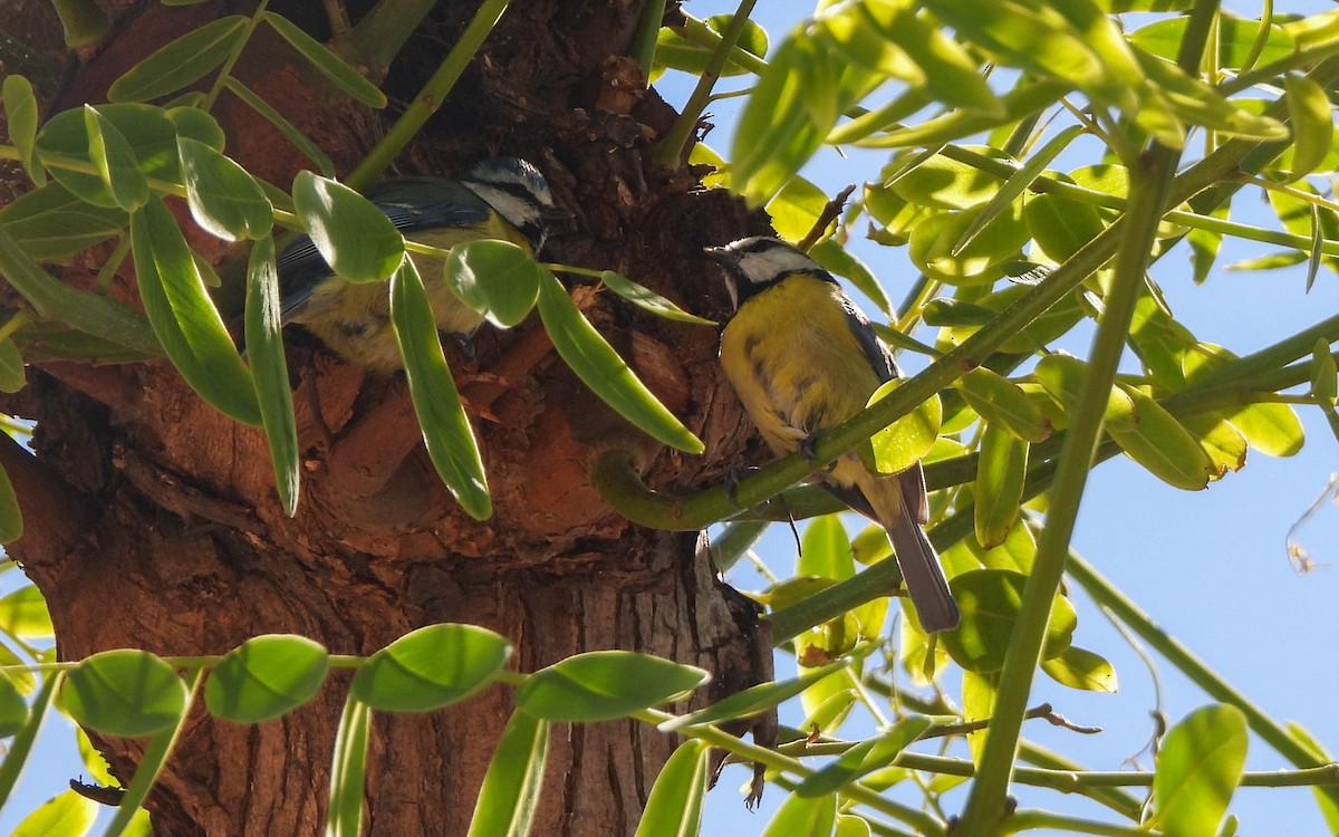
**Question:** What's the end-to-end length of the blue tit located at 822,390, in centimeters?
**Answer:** Somewhere around 11.2 cm.

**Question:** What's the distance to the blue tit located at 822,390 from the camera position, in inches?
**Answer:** Close to 20.1 in.

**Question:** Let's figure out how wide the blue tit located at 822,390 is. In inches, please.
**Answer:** 1.5 in wide.

